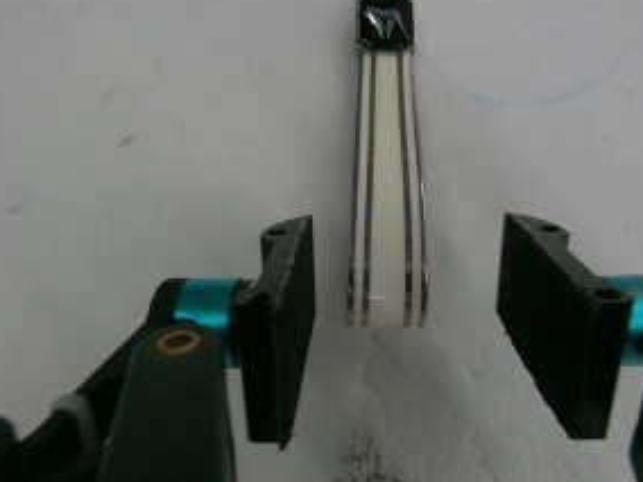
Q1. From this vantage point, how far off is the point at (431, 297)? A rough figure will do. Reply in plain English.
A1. I'd say 121 mm.

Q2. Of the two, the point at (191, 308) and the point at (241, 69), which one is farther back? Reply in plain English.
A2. Probably the point at (241, 69).

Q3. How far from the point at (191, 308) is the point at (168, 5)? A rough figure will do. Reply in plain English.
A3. Looks like 101 mm.

